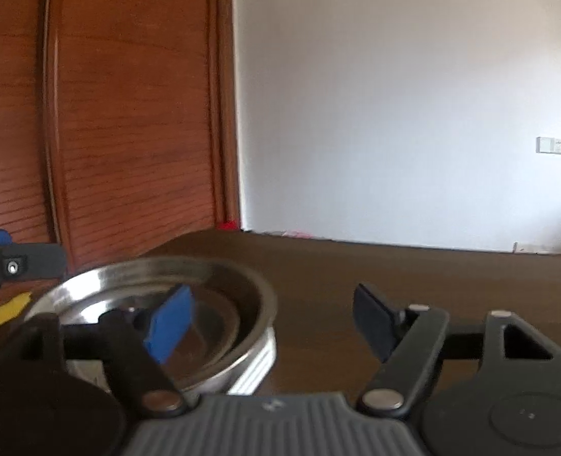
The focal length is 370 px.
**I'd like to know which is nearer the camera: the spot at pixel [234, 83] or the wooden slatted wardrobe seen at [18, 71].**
wooden slatted wardrobe seen at [18, 71]

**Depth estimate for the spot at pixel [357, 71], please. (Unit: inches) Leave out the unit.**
75.8

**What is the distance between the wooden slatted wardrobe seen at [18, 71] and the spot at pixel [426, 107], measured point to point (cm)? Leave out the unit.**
181.2

